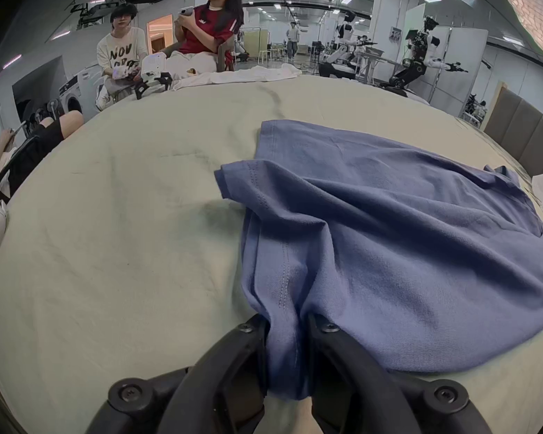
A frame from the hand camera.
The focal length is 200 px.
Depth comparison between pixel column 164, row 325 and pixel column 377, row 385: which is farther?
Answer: Pixel column 164, row 325.
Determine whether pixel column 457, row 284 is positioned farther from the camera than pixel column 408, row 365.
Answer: Yep.
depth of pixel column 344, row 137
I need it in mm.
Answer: 231 mm.
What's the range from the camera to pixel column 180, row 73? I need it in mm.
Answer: 772 mm.
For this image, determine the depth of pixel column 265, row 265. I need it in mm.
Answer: 115 mm.
